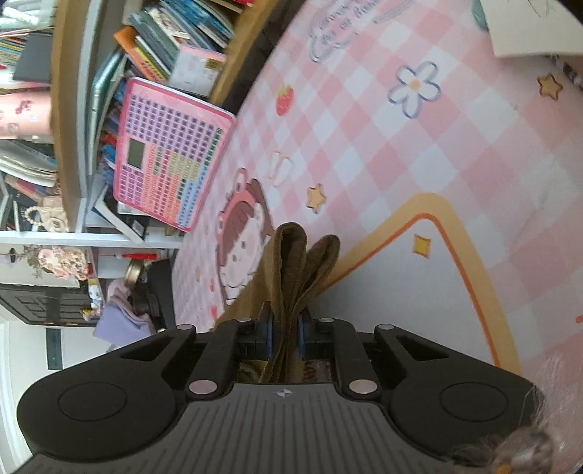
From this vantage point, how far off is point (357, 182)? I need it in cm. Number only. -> 19.6
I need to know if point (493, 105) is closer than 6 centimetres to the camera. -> no
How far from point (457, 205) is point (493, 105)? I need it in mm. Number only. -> 64
